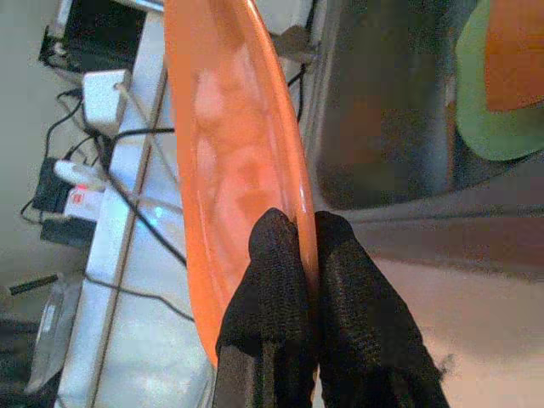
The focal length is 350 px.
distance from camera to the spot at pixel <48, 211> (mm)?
about 472 mm
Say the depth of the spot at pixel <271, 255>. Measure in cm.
about 7.2 cm
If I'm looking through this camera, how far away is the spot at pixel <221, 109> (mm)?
about 186 mm
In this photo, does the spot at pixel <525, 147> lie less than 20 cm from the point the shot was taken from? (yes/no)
no
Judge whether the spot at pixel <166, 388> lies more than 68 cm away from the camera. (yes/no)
no
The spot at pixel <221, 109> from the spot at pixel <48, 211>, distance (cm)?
about 40.8 cm
